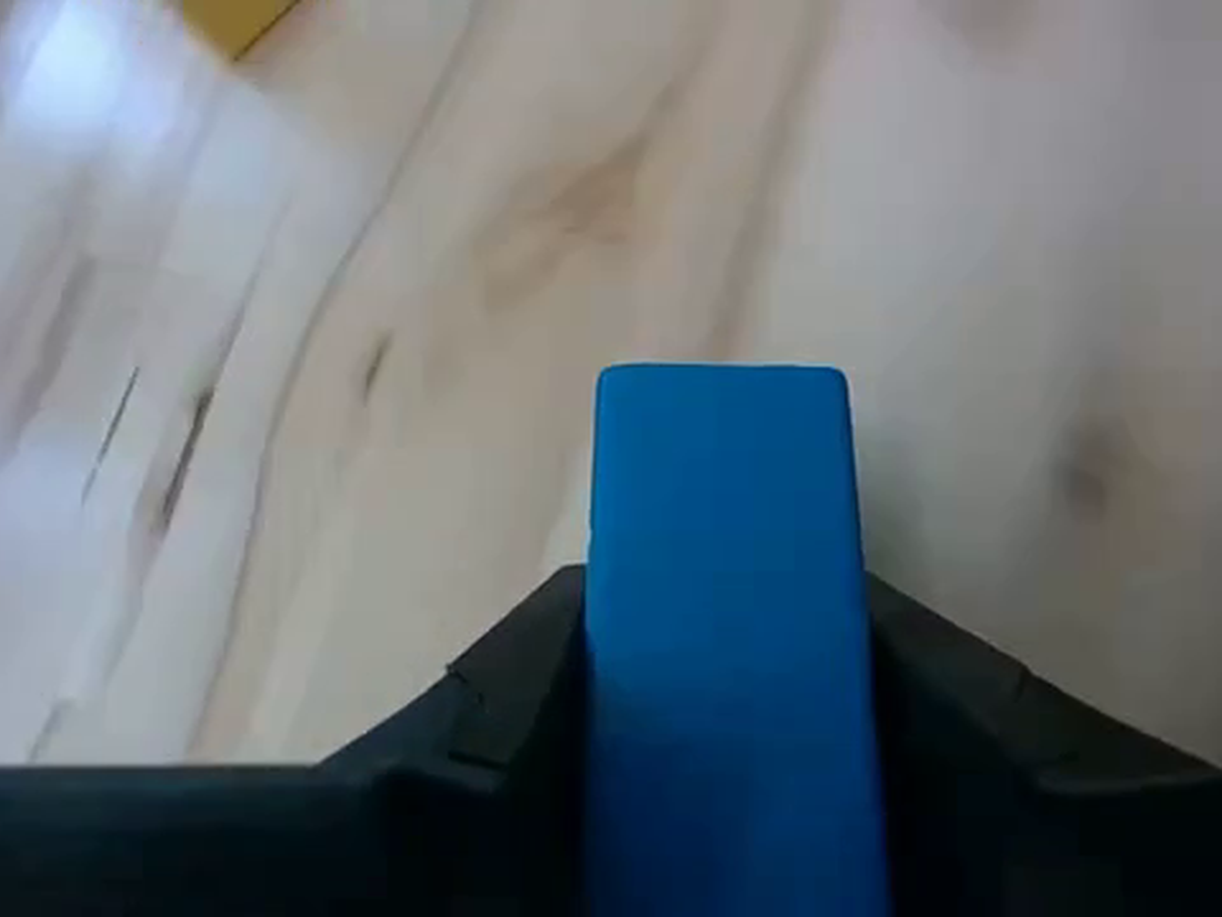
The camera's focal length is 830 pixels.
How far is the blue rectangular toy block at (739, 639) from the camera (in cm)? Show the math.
True span: about 2.7 cm
Edge pixels: (586, 639), (869, 639)
Apparent span = 869 - 586 = 283 px
Distance = focal length * true span / apparent span = 830 * 2.7 / 283 = 7.9 cm
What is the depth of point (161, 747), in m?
0.14
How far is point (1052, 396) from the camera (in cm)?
11.5
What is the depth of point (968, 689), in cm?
7.1
